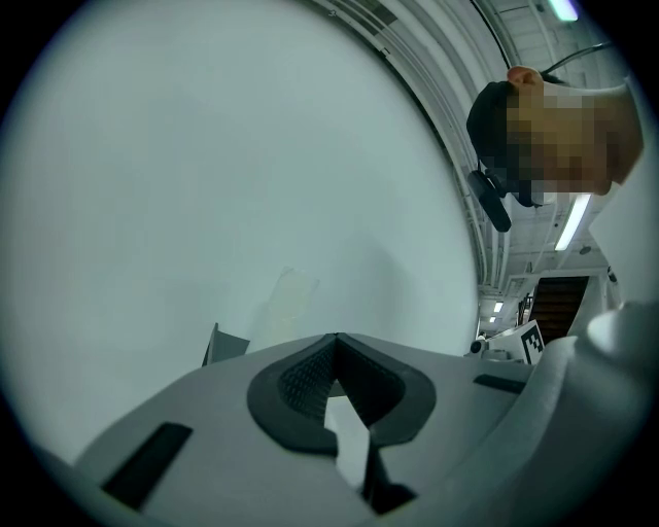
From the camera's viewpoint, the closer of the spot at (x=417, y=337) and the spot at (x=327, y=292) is the spot at (x=327, y=292).
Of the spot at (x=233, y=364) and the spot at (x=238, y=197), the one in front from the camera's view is the spot at (x=233, y=364).
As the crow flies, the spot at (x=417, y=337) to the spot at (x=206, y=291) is 579 millimetres.
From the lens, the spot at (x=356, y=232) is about 288 millimetres away.
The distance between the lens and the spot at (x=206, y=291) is 145 millimetres.
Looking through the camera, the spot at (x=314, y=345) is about 90 millimetres away.
